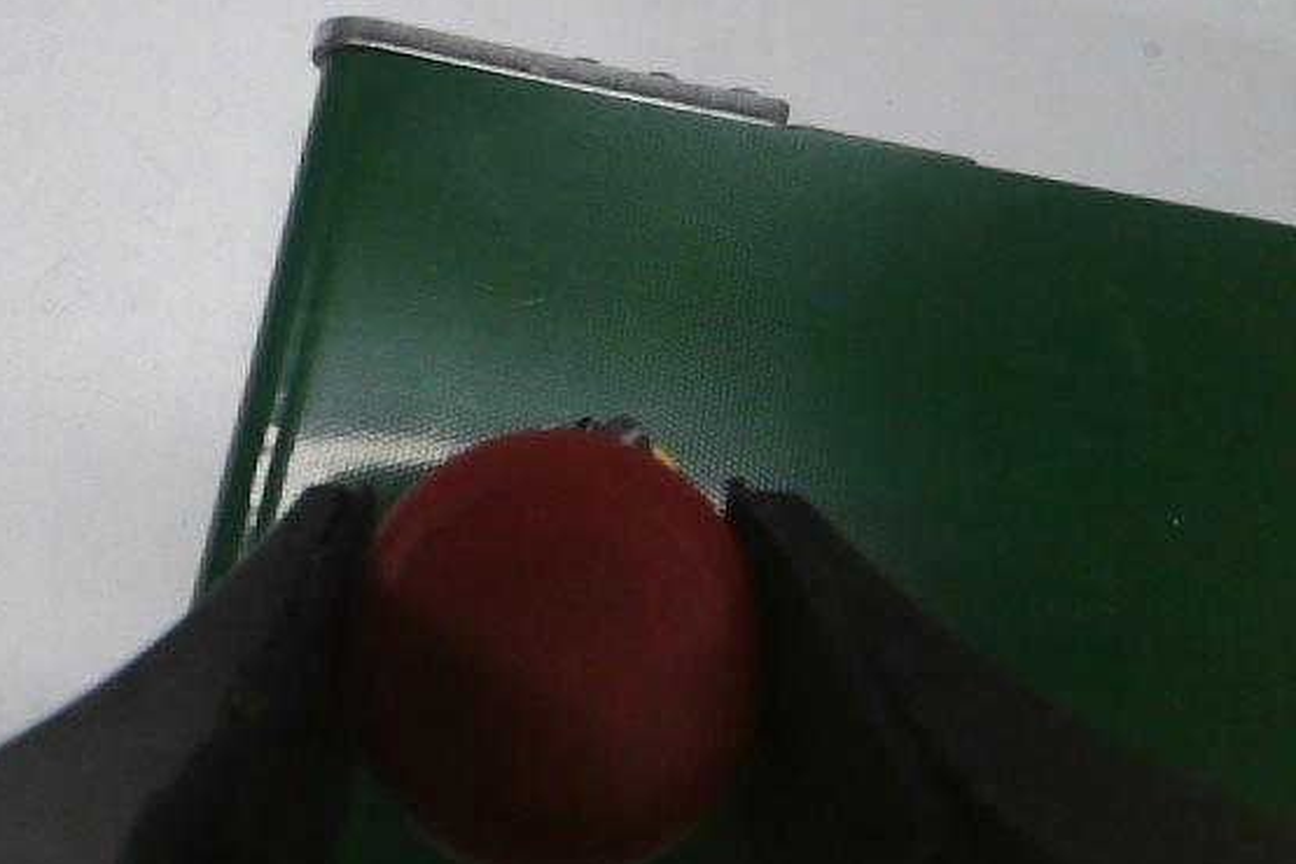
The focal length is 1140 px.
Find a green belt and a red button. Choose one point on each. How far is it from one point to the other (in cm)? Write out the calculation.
Green belt: at (923, 402), depth ~ 18.6 cm
Red button: at (563, 662), depth ~ 10.4 cm
Offset in the image plane ~ 6.1 cm
Depth offset = 18.6 - 10.4 = 8.2 cm
Total distance = sqrt(offset in the image plane**2 + depth offset**2) = sqrt(6.1**2 + 8.2**2) = 10.2 cm
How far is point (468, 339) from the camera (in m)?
0.183
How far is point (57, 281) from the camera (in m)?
0.250
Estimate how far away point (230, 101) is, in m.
0.260
